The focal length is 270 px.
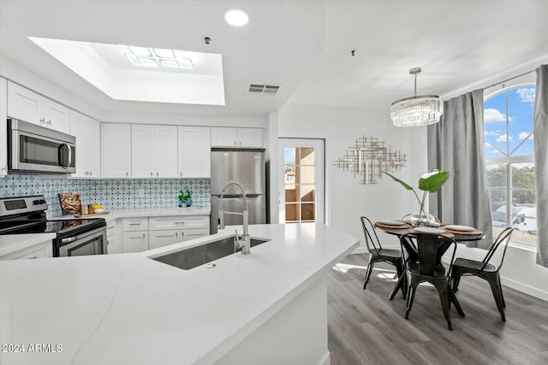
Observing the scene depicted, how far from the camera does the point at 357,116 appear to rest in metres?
4.91

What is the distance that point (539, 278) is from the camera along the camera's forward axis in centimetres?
302

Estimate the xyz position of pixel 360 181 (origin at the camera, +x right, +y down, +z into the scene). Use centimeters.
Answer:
(159, -2, 491)

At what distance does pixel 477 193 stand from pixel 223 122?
3.77 meters

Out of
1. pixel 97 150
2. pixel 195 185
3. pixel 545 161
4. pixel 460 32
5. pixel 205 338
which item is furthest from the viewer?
pixel 195 185

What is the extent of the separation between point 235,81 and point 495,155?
3552 mm

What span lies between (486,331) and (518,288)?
1417 mm

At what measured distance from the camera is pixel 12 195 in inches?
107

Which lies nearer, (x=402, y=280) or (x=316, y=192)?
(x=402, y=280)

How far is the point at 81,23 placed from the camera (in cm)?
176

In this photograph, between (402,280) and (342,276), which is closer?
(402,280)

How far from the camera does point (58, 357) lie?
2.02 ft

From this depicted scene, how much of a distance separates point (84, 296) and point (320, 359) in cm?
138

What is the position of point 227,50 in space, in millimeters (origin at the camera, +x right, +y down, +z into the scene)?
(-371, -1049, 2137)

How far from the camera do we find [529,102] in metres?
3.24

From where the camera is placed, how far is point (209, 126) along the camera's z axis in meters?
4.21

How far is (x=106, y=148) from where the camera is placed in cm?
392

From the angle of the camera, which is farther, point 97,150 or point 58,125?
point 97,150

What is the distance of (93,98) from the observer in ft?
10.8

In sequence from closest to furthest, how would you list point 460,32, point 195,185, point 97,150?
point 460,32
point 97,150
point 195,185

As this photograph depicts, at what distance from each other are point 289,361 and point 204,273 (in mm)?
693

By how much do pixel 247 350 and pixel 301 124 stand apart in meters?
3.97

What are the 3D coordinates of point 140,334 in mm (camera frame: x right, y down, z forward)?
(-351, 401, 708)
